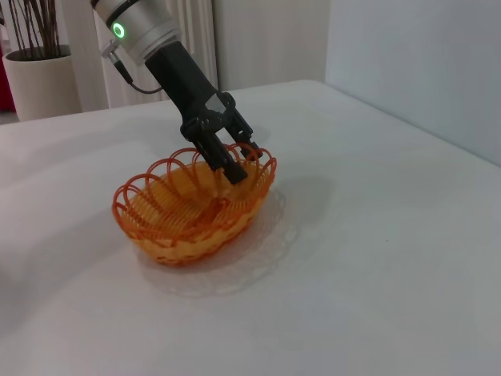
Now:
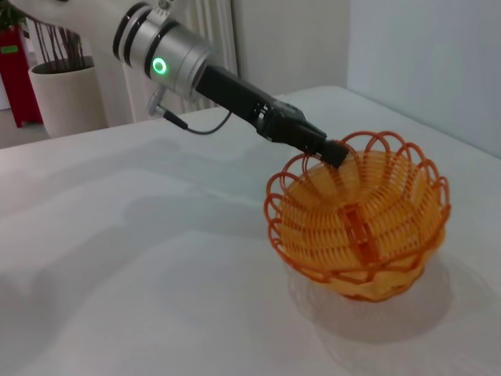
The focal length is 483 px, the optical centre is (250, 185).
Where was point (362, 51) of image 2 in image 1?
[338, 46]
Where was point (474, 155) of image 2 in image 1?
[442, 148]
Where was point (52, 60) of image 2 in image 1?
[27, 47]
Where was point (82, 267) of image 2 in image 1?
[53, 245]
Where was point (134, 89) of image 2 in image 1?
[110, 79]
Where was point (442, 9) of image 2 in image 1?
[416, 5]
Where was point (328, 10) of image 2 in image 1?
[306, 6]
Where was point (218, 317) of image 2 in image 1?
[188, 293]
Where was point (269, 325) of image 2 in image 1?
[238, 302]
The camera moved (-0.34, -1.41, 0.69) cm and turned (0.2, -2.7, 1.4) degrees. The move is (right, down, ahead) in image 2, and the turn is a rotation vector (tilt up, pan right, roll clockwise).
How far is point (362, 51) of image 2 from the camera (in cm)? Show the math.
Same point in image 1: (338, 46)
Lens distortion: small
Corrected for the turn = (338, 46) rotated by (-0.2, 2.7, -1.4) degrees = (358, 44)
Parallax in y = 44 - 51 = -7 px, too small to triangulate
Depth ~ 77.7 cm
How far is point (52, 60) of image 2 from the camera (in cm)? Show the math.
Same point in image 1: (27, 47)
Lens distortion: small
Corrected for the turn = (27, 47) rotated by (-0.2, 2.7, -1.4) degrees = (51, 57)
Parallax in y = 57 - 60 = -3 px, too small to triangulate
Depth ~ 195.4 cm
